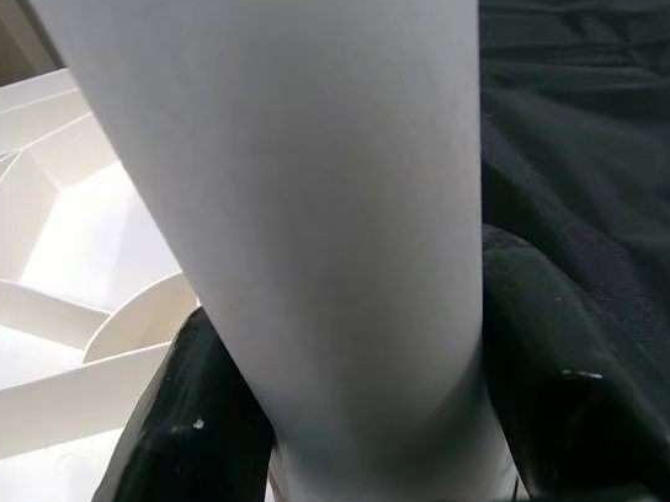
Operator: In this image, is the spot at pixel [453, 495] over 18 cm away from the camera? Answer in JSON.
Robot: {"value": false}
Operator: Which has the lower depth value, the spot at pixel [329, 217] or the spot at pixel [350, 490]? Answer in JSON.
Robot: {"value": "spot at pixel [329, 217]"}
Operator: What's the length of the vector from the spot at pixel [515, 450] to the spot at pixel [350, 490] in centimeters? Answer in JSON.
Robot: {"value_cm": 2.4}
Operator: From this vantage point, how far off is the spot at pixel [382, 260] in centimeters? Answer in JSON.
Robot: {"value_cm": 5.1}
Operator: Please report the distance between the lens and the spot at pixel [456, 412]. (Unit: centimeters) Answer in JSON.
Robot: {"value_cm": 6.6}
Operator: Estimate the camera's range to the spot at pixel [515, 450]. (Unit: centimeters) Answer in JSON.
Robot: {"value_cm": 6.5}
